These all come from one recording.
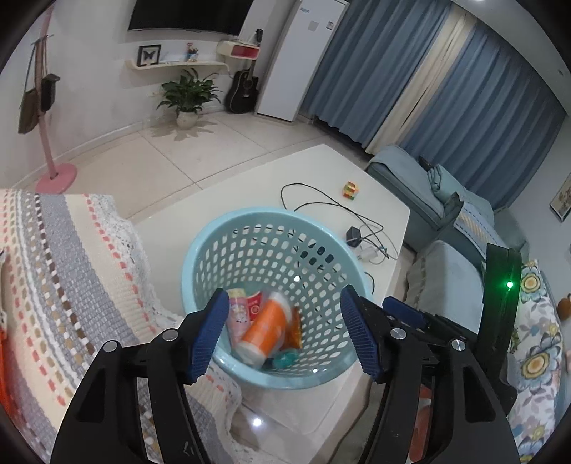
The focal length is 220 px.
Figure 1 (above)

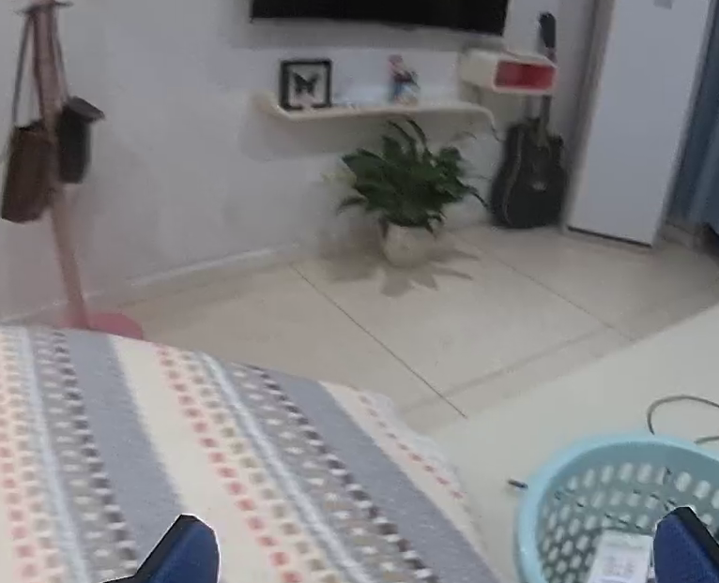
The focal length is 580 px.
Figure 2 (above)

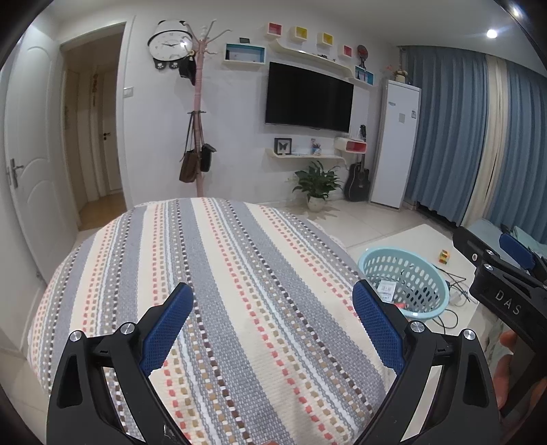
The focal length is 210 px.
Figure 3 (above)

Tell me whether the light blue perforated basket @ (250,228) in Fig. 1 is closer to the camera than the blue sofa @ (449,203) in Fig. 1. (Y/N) Y.
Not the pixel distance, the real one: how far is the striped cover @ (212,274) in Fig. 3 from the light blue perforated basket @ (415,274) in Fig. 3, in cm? 56.0 centimeters
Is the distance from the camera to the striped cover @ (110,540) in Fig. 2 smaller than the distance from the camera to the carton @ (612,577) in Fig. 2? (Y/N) Y.
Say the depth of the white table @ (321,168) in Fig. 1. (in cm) I'd estimate 104.1 centimeters.
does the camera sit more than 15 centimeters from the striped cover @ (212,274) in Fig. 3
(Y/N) Y.
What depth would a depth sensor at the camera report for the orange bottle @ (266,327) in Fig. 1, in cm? Estimated at 32.2 centimeters.
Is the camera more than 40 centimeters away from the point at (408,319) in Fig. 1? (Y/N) N.
